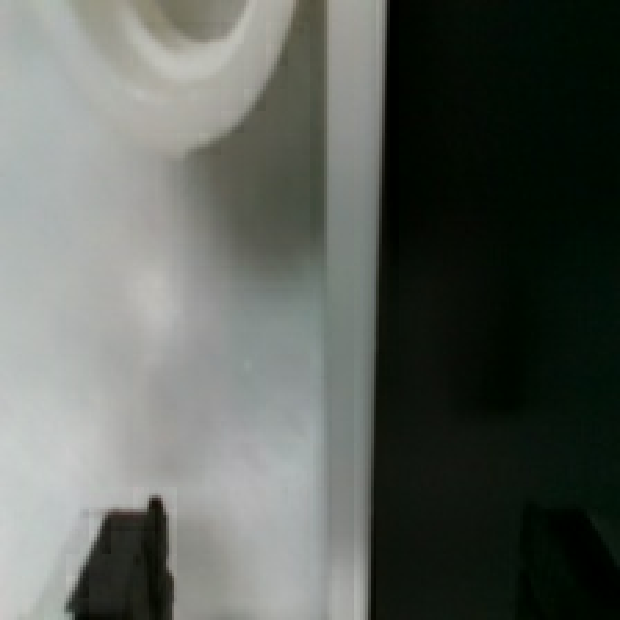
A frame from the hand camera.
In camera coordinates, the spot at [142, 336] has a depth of 3.6 inches.
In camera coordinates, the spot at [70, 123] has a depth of 3.2 inches.
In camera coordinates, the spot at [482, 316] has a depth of 3.6 inches.
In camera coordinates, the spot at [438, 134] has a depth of 3.3 inches.
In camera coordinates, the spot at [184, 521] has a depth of 4.0 inches.
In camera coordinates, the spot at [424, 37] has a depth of 3.2 inches.
